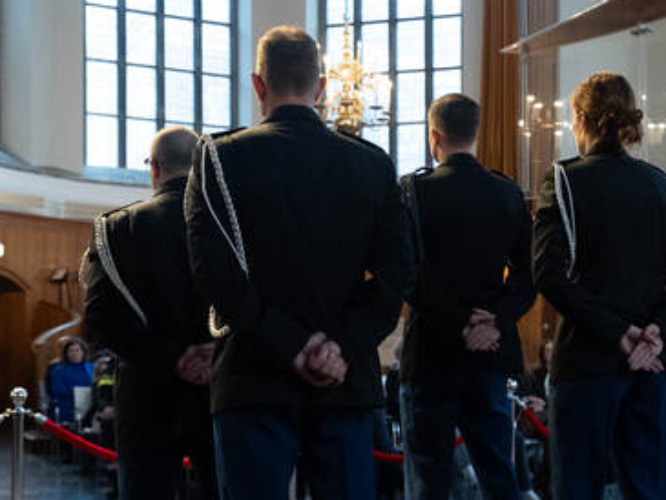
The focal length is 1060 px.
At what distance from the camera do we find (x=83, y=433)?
8.30m

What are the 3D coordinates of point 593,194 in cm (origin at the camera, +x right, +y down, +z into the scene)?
(70, -15, 280)

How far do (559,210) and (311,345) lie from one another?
0.91 meters

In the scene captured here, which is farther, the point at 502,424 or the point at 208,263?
the point at 502,424

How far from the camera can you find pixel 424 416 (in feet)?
10.8

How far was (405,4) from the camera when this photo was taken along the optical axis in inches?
698

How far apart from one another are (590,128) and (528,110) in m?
2.16

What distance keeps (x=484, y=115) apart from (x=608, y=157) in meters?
13.0

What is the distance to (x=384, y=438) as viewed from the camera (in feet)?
22.2

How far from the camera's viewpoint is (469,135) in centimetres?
337

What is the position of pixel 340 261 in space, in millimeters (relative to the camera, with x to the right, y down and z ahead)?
(18, 28, 2370)

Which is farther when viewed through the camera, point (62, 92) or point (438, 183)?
point (62, 92)

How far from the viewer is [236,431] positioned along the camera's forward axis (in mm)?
2286

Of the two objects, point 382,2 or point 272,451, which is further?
point 382,2

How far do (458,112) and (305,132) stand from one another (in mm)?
1050

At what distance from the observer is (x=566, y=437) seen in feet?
8.93

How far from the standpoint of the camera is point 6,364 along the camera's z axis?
15646 millimetres

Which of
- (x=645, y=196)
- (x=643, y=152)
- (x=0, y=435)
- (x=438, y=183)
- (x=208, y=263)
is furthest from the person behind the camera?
(x=0, y=435)

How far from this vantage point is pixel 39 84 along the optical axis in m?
16.2

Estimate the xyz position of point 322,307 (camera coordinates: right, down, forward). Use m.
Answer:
(-0.02, 0.13, 2.33)

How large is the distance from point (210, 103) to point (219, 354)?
15.8 m

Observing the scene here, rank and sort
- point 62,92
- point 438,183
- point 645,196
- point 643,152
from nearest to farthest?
point 645,196 → point 438,183 → point 643,152 → point 62,92

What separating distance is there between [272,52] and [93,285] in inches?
32.8
